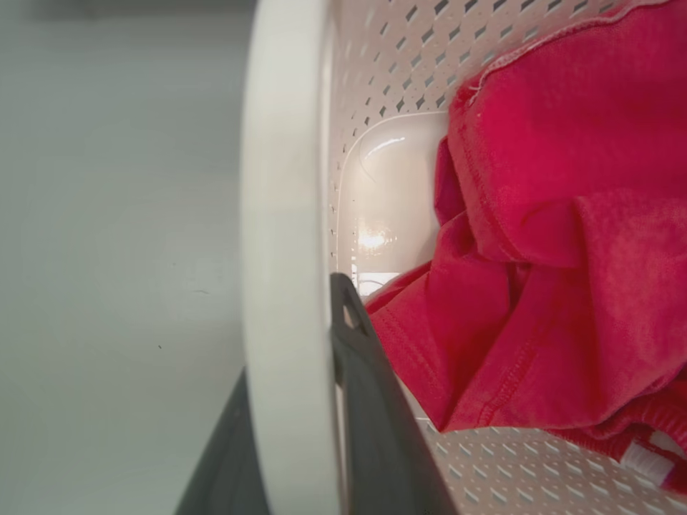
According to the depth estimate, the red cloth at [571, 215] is 14.6 centimeters from the camera.
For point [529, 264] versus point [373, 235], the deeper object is point [373, 235].
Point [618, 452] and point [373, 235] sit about 15.5 centimeters from each other.
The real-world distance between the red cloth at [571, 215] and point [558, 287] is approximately 3.0 centimeters.
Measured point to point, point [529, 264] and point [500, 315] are 2.6 centimeters apart.
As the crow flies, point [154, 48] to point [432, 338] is 23.2 centimeters.
